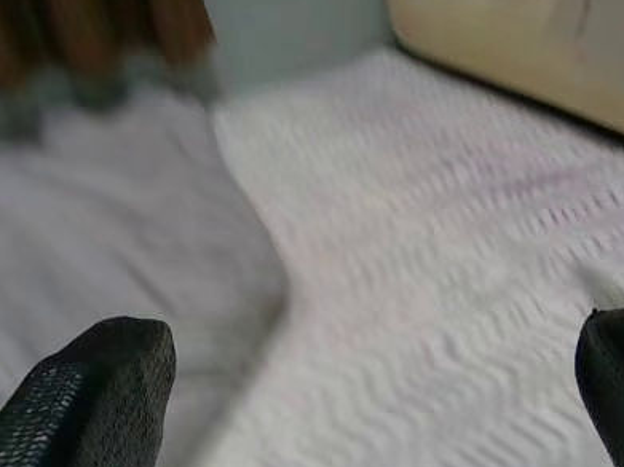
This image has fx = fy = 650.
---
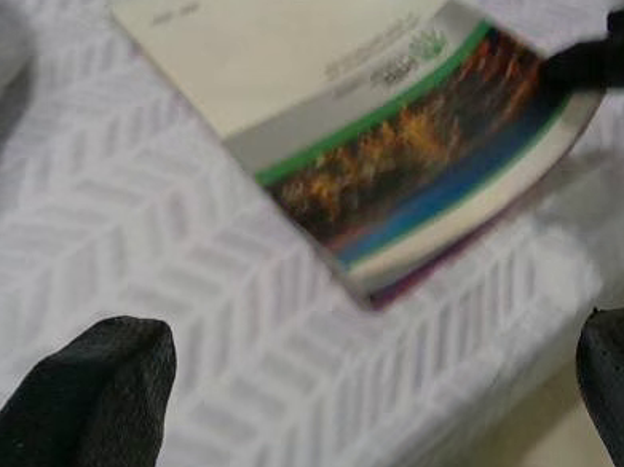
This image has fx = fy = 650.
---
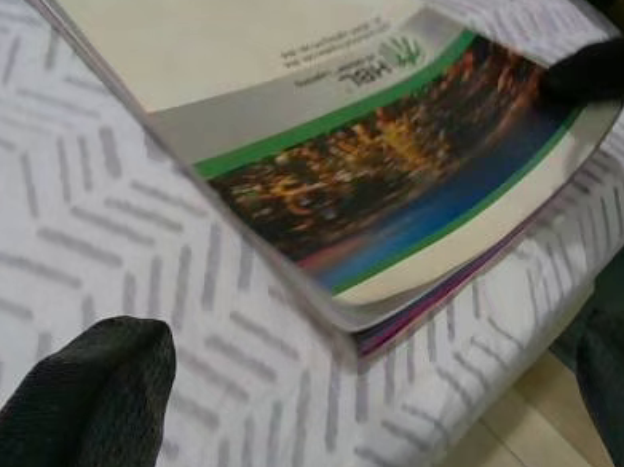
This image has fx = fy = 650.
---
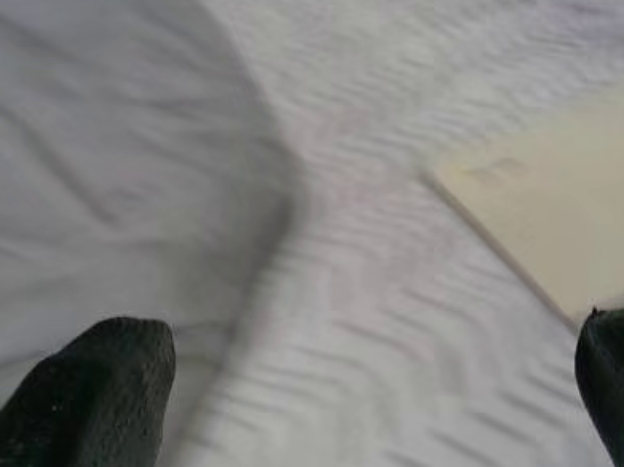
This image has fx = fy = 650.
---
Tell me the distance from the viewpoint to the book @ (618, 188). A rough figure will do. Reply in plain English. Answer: Roughly 36 centimetres.
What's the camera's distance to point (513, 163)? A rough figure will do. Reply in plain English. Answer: Around 38 centimetres.
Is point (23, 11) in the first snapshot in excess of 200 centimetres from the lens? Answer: No
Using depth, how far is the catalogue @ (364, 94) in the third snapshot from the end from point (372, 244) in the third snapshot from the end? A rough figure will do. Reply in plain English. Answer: About 11 centimetres.
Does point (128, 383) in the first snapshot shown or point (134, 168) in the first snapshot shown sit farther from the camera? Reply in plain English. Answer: Point (134, 168) in the first snapshot shown is more distant.
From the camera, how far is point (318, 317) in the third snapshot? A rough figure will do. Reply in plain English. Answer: 24 centimetres from the camera.
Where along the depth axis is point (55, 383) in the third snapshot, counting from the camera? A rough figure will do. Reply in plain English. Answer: Estimated at 7 centimetres.
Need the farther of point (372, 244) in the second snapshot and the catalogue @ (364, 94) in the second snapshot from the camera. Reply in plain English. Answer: It would be the catalogue @ (364, 94) in the second snapshot.
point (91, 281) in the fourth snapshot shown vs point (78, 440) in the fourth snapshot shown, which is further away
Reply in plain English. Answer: Point (91, 281) in the fourth snapshot shown is further.
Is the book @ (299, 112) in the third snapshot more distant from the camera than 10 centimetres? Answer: Yes
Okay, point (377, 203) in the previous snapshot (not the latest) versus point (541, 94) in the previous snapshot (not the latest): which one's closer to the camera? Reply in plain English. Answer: Closer: point (377, 203) in the previous snapshot (not the latest)
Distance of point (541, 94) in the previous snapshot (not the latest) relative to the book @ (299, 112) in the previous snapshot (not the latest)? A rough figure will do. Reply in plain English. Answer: It comes to 13 centimetres.
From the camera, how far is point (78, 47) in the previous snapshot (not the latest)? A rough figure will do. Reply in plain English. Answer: That's 28 centimetres.
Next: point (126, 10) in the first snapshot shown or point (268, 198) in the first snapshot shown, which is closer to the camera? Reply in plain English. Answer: That's point (268, 198) in the first snapshot shown.
